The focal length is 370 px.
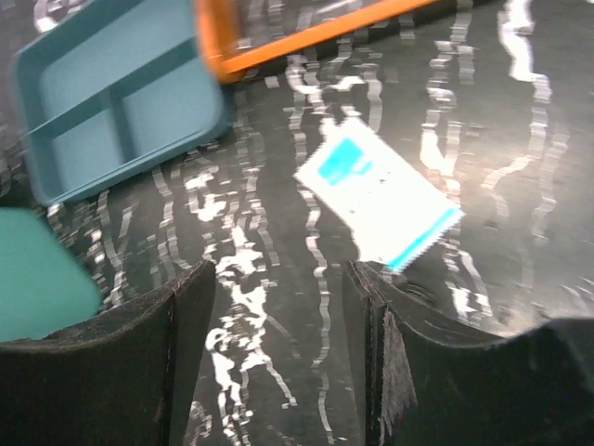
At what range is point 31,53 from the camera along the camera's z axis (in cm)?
35.4

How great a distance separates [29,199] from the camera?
0.39m

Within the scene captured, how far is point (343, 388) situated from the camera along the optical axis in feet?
0.89

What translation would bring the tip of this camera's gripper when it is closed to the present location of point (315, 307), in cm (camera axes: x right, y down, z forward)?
(2.1, 4.4, 12.7)

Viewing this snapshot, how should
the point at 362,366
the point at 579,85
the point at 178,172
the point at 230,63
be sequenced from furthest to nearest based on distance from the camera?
the point at 178,172, the point at 230,63, the point at 579,85, the point at 362,366

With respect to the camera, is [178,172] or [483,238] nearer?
[483,238]

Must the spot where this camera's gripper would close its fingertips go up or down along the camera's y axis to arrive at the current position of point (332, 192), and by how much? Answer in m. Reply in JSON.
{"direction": "up", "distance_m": 0.041}

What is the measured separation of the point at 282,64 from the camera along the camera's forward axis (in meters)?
0.28

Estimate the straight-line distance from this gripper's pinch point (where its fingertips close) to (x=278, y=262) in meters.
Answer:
0.14

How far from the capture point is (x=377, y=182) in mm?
254

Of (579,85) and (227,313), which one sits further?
(227,313)

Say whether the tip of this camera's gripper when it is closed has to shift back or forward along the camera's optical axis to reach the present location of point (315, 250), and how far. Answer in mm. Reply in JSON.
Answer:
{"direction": "forward", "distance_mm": 126}

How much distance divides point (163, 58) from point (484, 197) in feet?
0.88

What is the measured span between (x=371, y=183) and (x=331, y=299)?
9.0cm

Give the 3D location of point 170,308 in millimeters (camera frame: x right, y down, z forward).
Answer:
(-33, 21, 94)

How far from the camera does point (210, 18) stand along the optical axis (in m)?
0.26

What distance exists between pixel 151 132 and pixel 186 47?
0.08 metres

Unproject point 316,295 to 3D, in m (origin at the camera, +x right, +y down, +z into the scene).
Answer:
(0.014, 0.052, 0.276)

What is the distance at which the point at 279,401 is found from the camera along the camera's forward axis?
0.949 feet

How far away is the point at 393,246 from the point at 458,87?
0.369 feet

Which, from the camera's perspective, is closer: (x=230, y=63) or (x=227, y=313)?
(x=230, y=63)

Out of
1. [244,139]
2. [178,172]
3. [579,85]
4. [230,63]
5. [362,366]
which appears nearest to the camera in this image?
[362,366]

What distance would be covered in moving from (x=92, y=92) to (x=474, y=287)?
0.38m

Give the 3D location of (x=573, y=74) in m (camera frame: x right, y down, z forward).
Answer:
(0.163, -0.090, 0.214)

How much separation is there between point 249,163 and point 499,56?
0.617 ft

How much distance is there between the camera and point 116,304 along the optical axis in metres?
0.35

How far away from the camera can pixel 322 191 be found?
0.883ft
